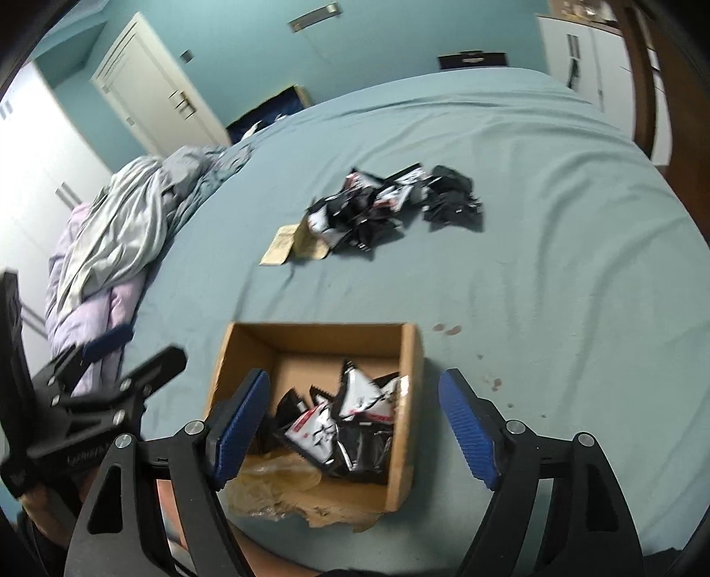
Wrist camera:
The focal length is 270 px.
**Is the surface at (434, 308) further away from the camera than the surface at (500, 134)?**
no

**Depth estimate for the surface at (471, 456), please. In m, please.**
0.076m

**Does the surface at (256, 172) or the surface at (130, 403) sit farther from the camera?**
the surface at (256, 172)

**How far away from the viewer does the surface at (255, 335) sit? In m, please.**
0.266m

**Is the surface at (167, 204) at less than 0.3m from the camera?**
no

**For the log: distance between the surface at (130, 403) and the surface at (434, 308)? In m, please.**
0.256m

